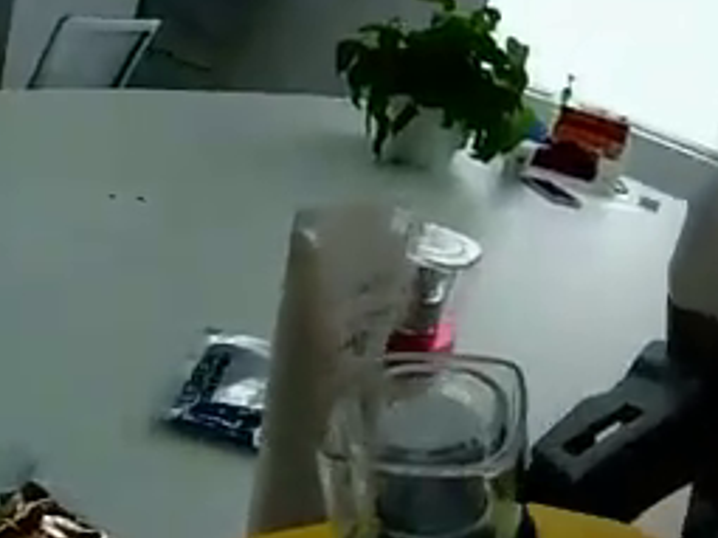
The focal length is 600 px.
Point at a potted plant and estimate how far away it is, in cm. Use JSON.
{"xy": [437, 88], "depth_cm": 99.7}
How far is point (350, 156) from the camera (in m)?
1.05
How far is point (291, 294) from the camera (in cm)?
15.6
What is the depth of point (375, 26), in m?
1.13
